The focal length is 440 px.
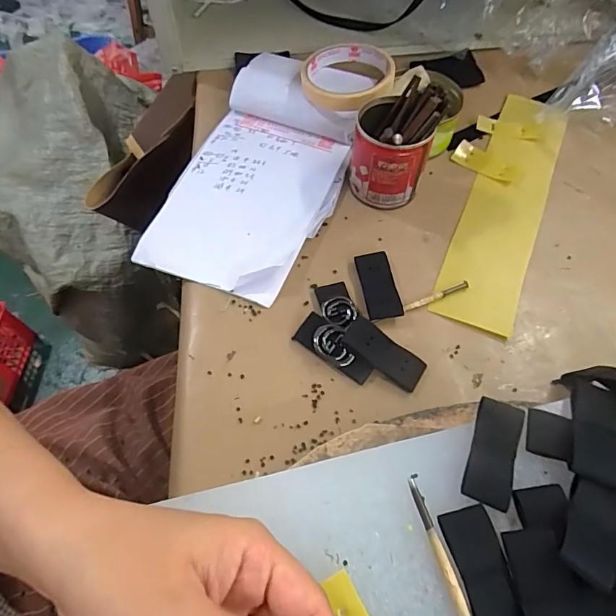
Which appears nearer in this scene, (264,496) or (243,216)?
(264,496)

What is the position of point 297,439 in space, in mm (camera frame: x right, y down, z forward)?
(-7, 88, 291)

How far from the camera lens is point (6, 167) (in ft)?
2.678

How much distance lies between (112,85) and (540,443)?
97.5cm

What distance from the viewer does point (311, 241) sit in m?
0.377

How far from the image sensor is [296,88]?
426 mm

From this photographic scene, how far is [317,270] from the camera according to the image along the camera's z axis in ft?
1.183

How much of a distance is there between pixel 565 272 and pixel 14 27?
265.1cm

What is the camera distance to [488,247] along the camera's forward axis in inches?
14.75

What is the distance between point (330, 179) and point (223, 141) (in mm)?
114

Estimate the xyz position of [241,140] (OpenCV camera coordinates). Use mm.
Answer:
(-65, -163, 424)

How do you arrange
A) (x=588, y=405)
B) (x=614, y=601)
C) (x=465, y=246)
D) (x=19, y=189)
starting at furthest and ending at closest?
(x=19, y=189) → (x=465, y=246) → (x=588, y=405) → (x=614, y=601)

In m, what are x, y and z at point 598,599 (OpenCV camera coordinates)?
(0.135, 0.135, 0.202)

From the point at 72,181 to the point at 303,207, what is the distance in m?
0.613

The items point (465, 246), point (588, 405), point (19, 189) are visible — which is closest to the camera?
point (588, 405)

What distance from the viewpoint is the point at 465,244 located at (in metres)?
0.377

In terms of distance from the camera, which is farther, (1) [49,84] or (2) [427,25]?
(1) [49,84]

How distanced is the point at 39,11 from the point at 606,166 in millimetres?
2614

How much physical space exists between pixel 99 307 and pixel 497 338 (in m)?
0.699

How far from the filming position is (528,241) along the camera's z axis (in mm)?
377

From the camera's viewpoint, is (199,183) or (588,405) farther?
(199,183)

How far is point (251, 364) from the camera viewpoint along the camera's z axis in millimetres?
316

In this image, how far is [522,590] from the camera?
8.30 inches
